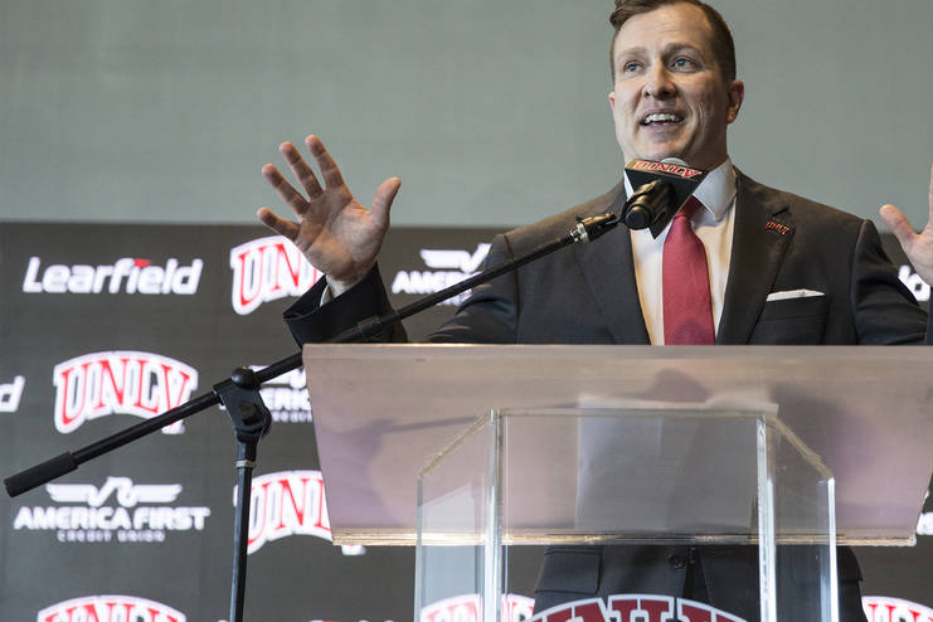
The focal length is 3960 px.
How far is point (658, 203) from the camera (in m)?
5.395
